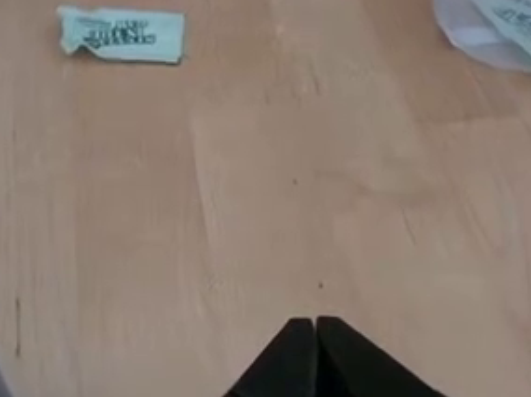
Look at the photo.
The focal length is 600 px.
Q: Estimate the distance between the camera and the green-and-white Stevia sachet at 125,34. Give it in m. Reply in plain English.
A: It's 0.281 m away.
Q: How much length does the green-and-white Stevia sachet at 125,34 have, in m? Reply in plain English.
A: Maybe 0.055 m.
